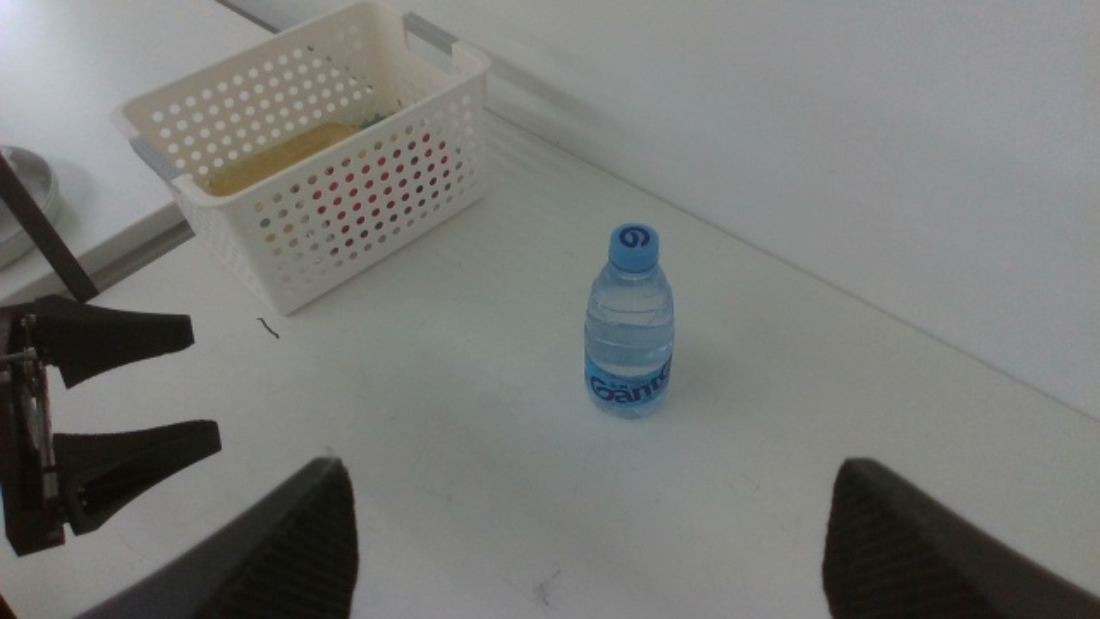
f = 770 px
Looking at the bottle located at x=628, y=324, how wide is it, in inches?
Looks like 2.3 inches.
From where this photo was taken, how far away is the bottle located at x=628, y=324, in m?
Close to 0.511 meters.
